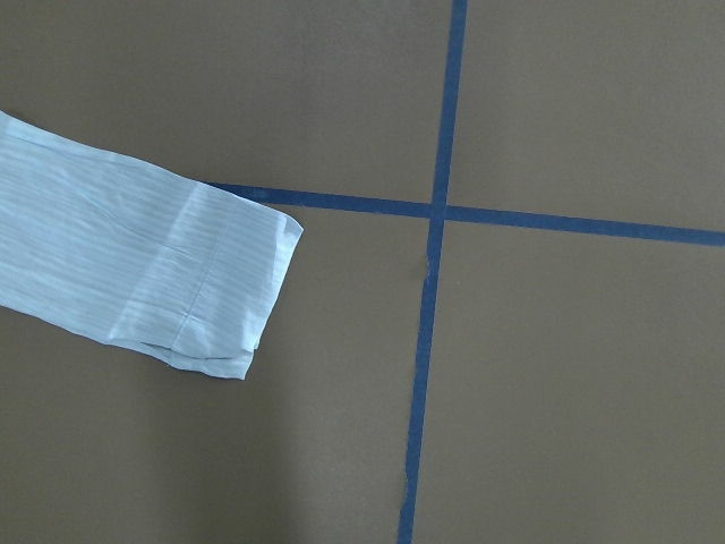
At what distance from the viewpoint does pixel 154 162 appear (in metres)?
0.346

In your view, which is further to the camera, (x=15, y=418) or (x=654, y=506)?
(x=654, y=506)

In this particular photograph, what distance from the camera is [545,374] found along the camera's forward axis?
364mm

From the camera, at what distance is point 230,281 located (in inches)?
13.69

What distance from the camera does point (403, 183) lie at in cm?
35.3

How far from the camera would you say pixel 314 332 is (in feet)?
1.165

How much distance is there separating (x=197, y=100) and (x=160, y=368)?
180 mm

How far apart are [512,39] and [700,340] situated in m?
0.247

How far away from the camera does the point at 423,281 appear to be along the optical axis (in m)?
0.357

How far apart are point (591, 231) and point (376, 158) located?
0.156 meters

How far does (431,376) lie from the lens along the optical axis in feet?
1.181

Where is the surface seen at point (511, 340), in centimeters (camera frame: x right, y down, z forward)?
(10.2, 4.8, 36.1)

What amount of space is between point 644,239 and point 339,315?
0.712 feet

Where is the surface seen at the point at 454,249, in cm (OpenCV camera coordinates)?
(6.2, -1.4, 35.7)

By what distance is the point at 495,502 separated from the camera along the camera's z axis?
1.201 feet

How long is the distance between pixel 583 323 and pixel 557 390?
0.164 ft

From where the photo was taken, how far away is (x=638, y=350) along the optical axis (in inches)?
14.41

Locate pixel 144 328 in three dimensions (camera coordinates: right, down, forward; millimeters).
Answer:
(-145, 38, 345)

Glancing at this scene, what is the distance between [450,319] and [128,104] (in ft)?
0.842
